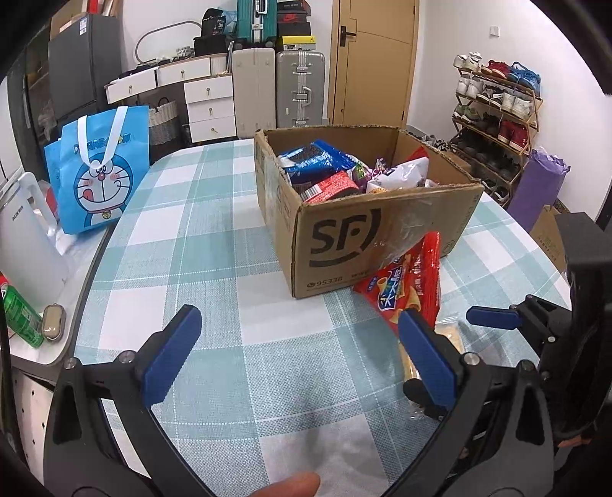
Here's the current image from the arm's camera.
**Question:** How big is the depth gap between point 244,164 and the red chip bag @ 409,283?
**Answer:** 14.0 inches

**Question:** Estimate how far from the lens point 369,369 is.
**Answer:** 8.5 inches

